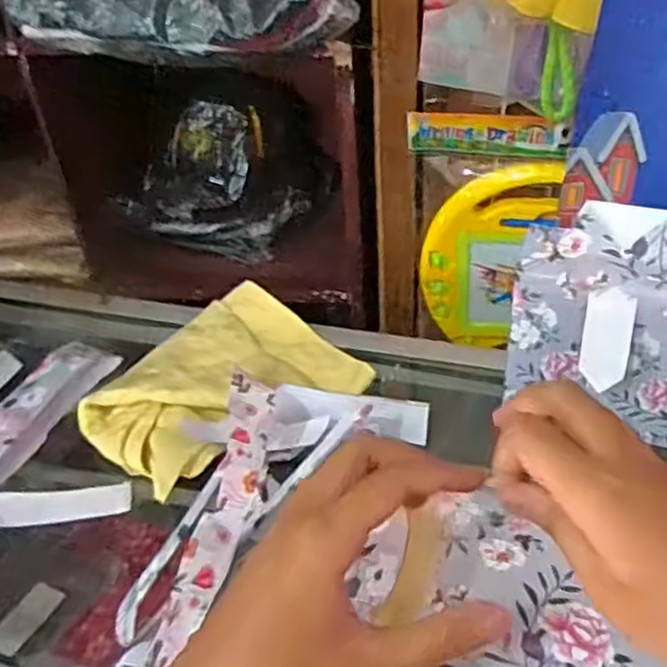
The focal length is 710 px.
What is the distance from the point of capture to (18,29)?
2.392 ft

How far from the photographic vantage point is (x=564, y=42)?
582mm

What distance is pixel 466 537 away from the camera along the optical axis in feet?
1.266

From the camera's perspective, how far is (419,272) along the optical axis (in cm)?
84.5

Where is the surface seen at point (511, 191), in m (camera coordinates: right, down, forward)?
(0.194, -0.155, 0.749)

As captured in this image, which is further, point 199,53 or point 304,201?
point 304,201

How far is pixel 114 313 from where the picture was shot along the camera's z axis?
722 mm

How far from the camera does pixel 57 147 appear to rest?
2.837ft

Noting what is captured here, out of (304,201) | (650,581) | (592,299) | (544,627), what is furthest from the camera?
(304,201)

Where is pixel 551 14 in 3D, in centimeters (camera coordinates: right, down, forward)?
(17.6, -25.8, 54.2)

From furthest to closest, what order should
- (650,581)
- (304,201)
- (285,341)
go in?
1. (304,201)
2. (285,341)
3. (650,581)

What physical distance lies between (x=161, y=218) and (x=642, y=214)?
0.625m

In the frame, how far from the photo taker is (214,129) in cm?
94.1

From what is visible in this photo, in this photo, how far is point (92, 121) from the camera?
2.870 ft

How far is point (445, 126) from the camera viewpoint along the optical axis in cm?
71.2

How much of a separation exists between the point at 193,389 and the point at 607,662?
34.6cm

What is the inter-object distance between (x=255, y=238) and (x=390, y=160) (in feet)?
0.876

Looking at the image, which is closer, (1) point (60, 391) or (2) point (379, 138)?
(1) point (60, 391)

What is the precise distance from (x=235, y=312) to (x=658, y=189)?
0.380m

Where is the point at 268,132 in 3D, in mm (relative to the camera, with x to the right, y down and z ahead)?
(-88, -273, 960)

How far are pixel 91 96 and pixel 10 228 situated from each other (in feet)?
0.730

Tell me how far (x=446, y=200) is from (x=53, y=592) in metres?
0.544

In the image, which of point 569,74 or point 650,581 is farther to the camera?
point 569,74
